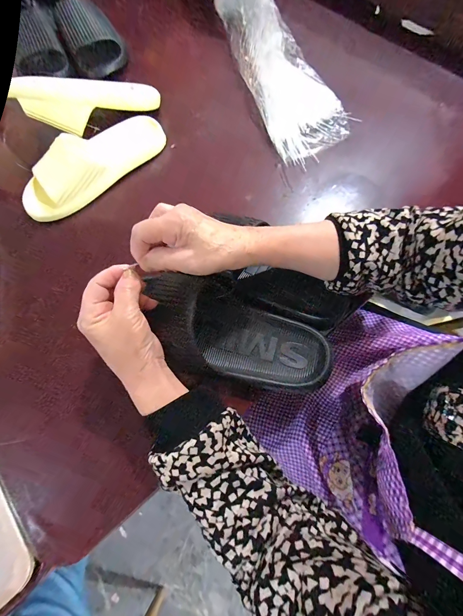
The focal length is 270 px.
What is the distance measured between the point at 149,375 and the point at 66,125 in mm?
460

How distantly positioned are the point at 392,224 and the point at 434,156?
567 millimetres

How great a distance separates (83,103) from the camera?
0.454m

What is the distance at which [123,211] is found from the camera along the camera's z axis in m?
0.487

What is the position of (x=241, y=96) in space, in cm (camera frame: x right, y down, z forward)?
(1.7, -37.9, 48.4)

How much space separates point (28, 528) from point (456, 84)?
0.933 m

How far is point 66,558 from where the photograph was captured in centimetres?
28.8

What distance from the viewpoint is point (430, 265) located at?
27.2 centimetres

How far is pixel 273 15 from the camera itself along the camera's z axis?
0.522 m

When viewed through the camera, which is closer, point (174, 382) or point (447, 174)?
point (174, 382)

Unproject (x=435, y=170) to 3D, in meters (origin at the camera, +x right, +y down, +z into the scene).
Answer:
(0.522, -0.353, 0.693)

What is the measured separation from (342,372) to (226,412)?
323 mm

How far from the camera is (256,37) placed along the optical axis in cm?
52.3

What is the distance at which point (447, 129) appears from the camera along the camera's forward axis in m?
0.593

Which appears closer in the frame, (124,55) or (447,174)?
(124,55)

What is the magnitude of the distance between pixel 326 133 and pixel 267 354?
0.391 m

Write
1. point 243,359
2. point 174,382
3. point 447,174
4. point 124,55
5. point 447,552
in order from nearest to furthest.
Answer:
point 447,552 → point 174,382 → point 243,359 → point 124,55 → point 447,174

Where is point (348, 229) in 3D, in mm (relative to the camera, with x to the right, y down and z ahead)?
(125, -83, 288)

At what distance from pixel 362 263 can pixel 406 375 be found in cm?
13.1

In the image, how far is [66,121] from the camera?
448 mm

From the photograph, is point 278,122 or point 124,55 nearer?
point 278,122

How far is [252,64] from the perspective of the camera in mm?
506

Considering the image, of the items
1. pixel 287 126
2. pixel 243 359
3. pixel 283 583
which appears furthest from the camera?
pixel 287 126
